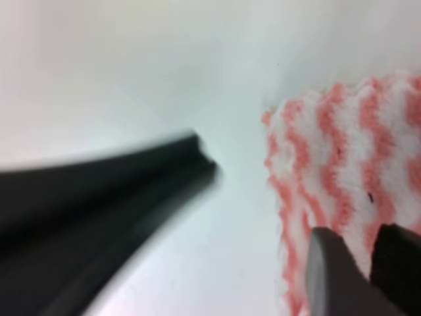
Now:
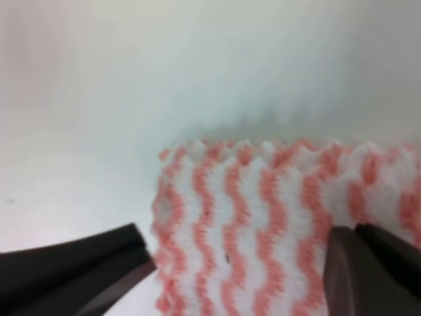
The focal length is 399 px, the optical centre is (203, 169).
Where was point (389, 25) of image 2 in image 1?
out of view
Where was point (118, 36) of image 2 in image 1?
out of view
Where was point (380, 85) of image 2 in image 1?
out of view
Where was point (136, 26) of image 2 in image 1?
out of view
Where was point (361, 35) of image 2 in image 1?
out of view
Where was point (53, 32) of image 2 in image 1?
out of view
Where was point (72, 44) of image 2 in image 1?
out of view
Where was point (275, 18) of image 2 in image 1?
out of view
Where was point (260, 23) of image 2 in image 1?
out of view
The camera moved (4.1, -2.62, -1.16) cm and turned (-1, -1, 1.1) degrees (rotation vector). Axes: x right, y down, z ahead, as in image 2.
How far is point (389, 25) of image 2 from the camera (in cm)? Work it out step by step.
Match in image 1: out of view, so can't triangulate
Depth by eye ≈ 12.8 cm
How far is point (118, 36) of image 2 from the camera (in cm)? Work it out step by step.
Match in image 1: out of view, so can't triangulate
Depth by eye ≈ 19.2 cm
